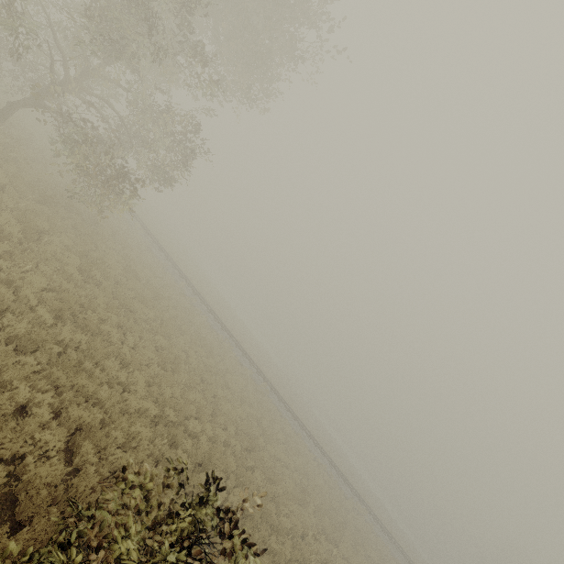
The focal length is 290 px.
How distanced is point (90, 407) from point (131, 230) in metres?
21.5

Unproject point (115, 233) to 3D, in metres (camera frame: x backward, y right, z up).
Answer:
(-19.69, -11.18, 3.23)

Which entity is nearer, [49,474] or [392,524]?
[49,474]

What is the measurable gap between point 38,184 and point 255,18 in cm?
1387

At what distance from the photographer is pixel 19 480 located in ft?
16.3

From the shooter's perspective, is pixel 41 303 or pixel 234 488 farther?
pixel 234 488

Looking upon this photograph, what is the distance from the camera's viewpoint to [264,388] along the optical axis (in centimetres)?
2672

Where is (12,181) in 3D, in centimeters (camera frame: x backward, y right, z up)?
(-1193, -1092, 407)

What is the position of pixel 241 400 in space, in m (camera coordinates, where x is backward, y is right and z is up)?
(-18.41, -2.55, -7.45)

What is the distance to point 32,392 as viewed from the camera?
5.96m

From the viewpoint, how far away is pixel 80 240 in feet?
44.6

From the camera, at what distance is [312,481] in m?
19.5

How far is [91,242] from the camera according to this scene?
1421 cm

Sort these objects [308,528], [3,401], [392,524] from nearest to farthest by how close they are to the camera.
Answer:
[3,401] < [308,528] < [392,524]

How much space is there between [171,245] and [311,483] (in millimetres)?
33621

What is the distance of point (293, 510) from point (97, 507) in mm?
12735

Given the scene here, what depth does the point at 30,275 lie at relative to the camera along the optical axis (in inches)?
344

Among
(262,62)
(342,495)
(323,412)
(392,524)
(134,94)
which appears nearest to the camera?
(134,94)

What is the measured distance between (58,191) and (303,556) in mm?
20157

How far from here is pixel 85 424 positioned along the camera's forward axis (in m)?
6.40

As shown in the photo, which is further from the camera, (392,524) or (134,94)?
(392,524)

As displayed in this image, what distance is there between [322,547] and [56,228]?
18110mm
